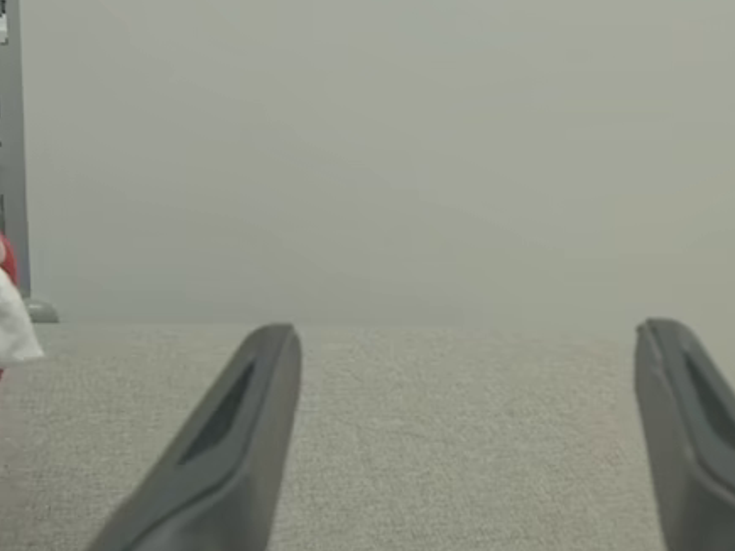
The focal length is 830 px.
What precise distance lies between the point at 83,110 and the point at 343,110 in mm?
215

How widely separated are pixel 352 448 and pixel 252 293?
1.336 ft

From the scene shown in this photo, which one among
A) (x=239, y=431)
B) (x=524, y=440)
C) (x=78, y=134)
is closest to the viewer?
(x=239, y=431)

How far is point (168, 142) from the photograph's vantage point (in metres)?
0.73

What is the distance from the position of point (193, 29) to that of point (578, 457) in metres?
0.47

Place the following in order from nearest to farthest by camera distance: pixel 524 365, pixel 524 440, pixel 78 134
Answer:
pixel 524 440 < pixel 524 365 < pixel 78 134

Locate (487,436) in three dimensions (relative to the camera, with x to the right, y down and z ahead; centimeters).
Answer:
(6.1, 8.1, 42.9)

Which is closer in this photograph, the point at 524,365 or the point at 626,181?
the point at 524,365

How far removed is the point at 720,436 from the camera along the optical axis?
84mm

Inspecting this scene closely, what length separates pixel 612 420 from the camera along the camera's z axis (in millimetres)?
451

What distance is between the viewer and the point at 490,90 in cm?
73.9

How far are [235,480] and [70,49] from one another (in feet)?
2.21

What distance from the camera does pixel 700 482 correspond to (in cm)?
7.9

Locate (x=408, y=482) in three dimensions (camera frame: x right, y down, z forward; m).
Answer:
(0.019, 0.093, 0.389)

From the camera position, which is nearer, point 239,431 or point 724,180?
point 239,431

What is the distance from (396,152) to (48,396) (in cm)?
40.8

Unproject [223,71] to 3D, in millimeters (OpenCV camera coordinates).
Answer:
(-120, -172, 708)

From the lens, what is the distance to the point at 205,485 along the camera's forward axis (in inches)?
3.30

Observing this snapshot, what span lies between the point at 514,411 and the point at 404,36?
0.38 meters

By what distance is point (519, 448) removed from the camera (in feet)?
1.38

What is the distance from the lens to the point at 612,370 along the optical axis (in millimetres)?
504

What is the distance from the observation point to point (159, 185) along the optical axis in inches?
29.27

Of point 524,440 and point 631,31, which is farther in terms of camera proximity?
point 631,31
